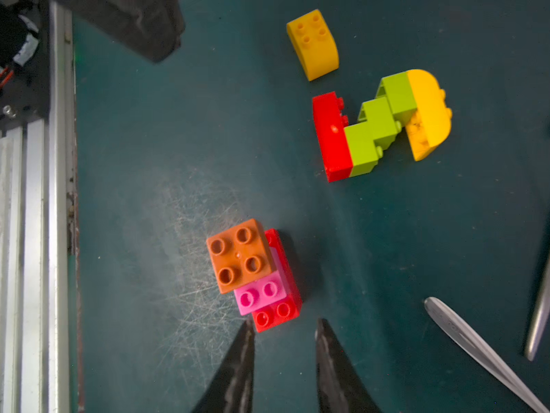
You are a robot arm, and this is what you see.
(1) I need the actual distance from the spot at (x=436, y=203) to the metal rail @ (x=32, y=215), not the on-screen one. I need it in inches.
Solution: Around 16.0 in.
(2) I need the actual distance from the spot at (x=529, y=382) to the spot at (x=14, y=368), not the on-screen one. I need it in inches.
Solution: Around 17.2 in.
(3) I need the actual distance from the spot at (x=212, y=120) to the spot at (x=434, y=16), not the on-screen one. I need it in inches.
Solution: Around 9.6 in.
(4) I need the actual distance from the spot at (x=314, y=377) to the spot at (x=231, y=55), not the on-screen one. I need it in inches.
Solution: Around 11.9 in.
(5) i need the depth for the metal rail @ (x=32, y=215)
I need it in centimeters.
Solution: Maybe 25.7 cm.
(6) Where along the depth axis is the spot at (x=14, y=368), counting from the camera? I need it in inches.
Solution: Approximately 9.0 in.
